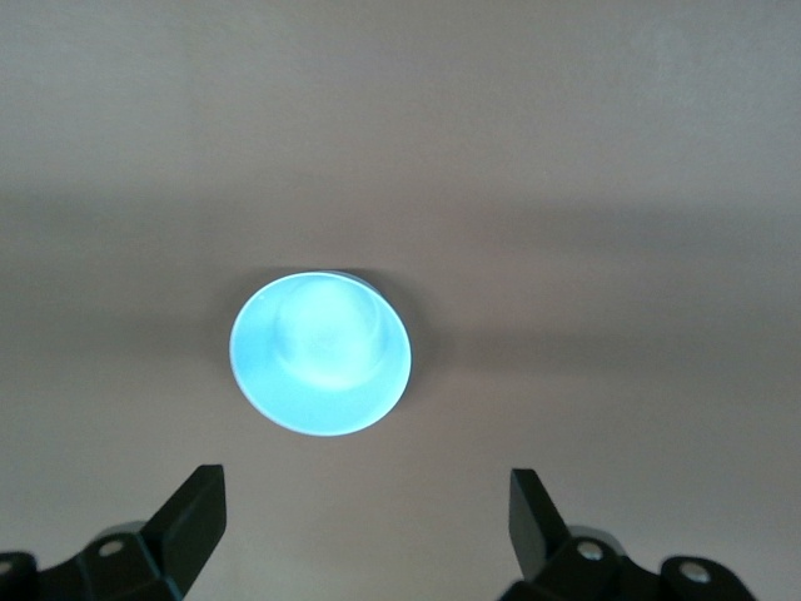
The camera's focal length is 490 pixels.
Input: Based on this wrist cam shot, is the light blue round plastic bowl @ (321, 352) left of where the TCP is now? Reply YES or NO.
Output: YES.
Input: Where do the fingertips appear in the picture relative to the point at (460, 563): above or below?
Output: Above.
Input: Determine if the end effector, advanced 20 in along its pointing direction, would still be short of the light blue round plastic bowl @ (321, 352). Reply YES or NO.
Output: NO.
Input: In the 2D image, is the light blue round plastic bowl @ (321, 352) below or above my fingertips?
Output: Above.
